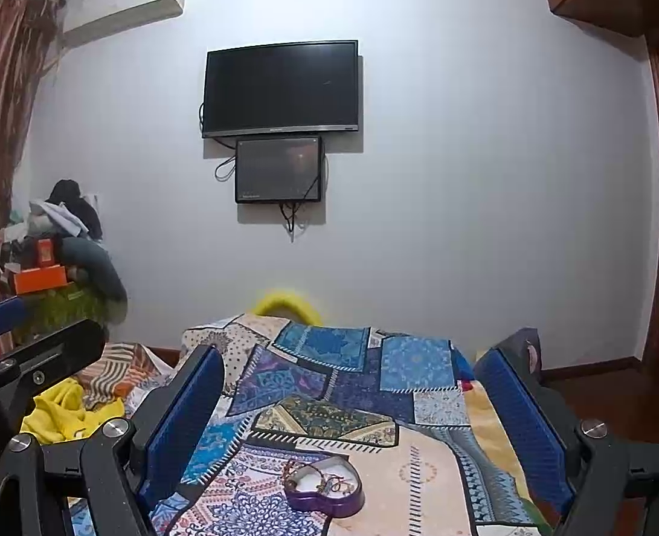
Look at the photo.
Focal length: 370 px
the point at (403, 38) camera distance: 149.5 centimeters
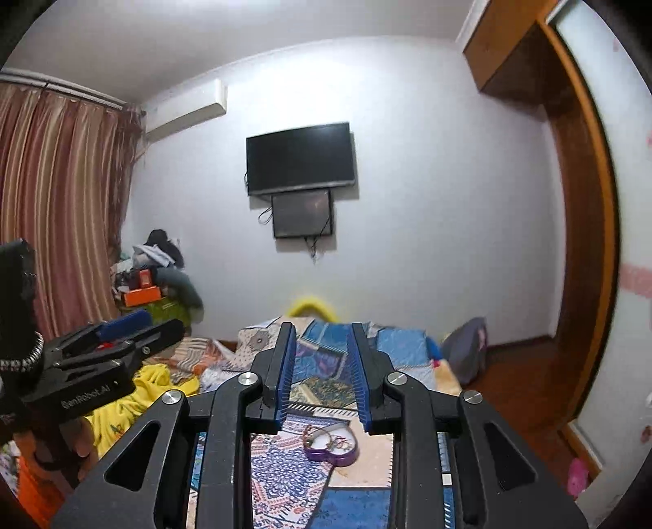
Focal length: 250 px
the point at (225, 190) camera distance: 171.5 centimeters
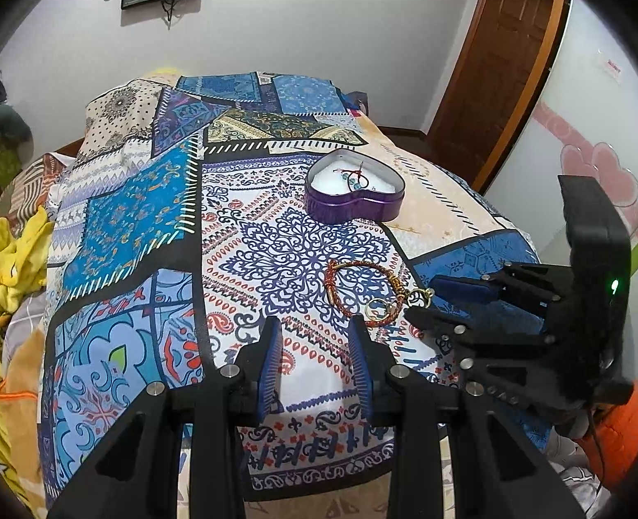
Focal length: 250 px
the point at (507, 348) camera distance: 10.8 centimeters
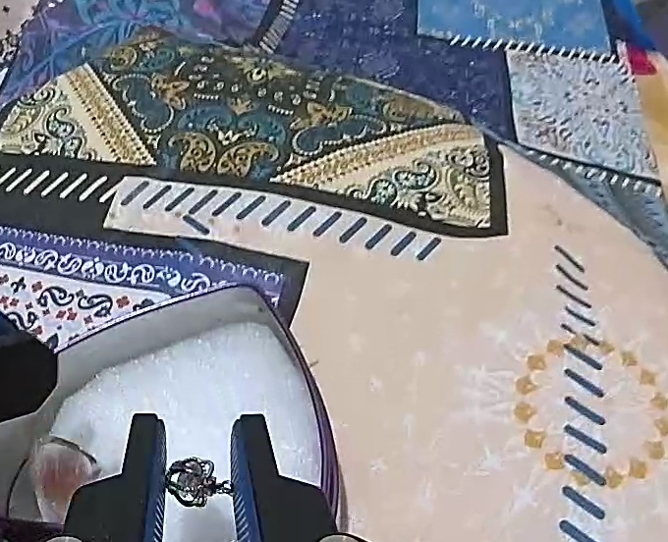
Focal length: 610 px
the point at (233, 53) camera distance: 30.3 centimeters
